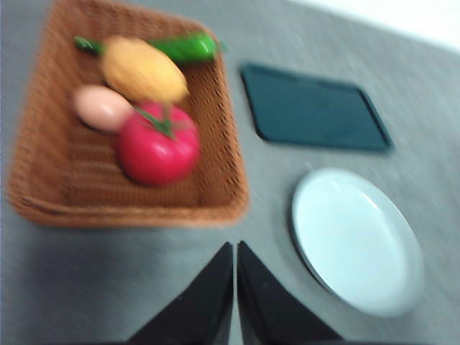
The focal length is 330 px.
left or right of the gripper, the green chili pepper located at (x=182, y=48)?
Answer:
Left.
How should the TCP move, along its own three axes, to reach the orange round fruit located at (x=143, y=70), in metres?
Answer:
0.099 metres to the left / 0.052 metres up / 0.258 metres forward.
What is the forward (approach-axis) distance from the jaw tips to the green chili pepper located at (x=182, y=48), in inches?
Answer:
12.7 inches.
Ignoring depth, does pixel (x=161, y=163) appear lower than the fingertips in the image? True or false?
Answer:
False.
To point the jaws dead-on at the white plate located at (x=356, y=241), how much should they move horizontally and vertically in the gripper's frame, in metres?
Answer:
0.154 metres to the right / 0.158 metres down.
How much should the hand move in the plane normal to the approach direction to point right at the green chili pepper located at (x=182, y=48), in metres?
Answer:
0.065 metres to the left / 0.073 metres up.
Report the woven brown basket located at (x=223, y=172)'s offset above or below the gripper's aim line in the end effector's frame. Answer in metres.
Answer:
0.047 metres down.
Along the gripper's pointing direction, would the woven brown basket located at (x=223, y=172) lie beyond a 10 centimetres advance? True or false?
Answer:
True.
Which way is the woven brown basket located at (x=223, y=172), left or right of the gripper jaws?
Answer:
Left.
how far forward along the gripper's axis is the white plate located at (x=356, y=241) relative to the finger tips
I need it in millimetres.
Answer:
258 millimetres.
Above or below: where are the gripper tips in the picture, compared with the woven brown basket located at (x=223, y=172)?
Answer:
Below.
